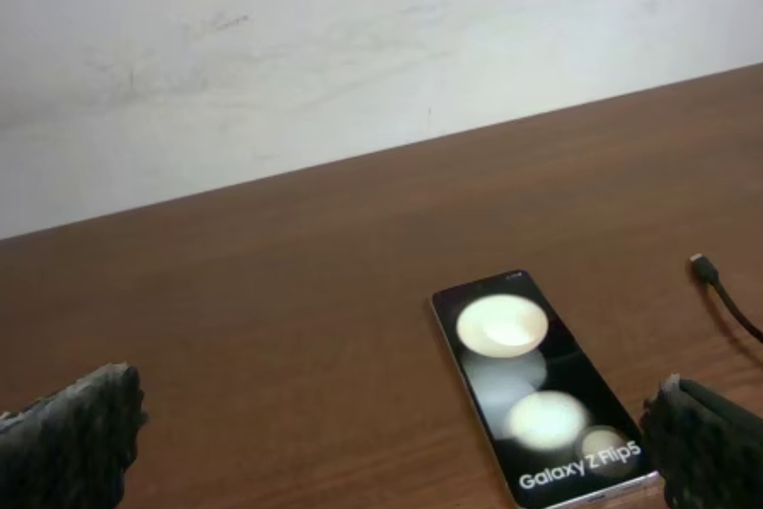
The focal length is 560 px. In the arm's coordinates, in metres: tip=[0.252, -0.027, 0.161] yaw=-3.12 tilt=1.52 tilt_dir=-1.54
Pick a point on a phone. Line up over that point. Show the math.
Phone: at (544, 390)
Spot straight below the gripper: below the image
Offset right in the image ≈ 0.045 m
Offset up in the image ≈ 0.147 m
Image right, in the arm's axes = (cos(yaw), sin(yaw)) = (cos(-3.12), sin(-3.12)) = (-1.000, -0.022)
Image up, in the arm's axes = (-sin(yaw), cos(yaw)) = (0.022, -1.000)
Move = offset right × image right + offset up × image up = 0.045 × (-1.000, -0.022) + 0.147 × (0.022, -1.000) = (-0.042, -0.148) m
Target = tip + move = (0.252, -0.027) + (-0.042, -0.148) = (0.210, -0.175) m
Length of the move = √((-0.042)² + (-0.148)²) = 0.154 m
Lined up before the move (within 0.02 m)? 0.154 ≥ 0.02, so no
